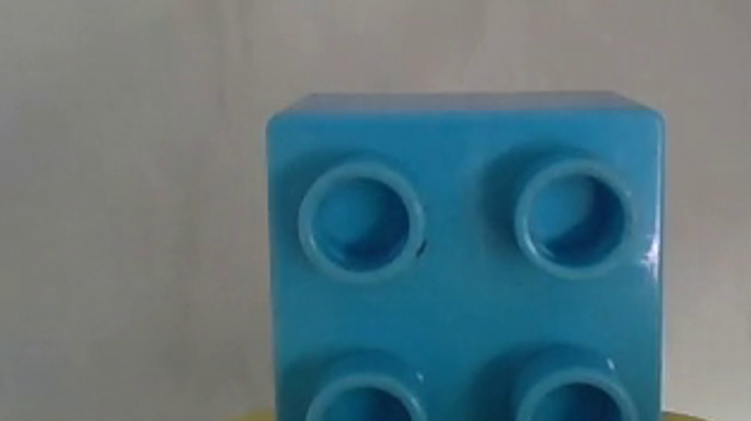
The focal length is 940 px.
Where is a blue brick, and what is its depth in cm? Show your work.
Position in the image: (465, 240)
Edge pixels: (278, 388), (658, 388)
Span in pixels = 658 - 278 = 380 px
True span: about 3.0 cm
Distance = focal length * true span / span in pixels = 940 * 3.0 / 380 = 7.4 cm
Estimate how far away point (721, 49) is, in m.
0.22
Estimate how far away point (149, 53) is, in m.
0.19
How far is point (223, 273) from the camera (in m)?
0.18
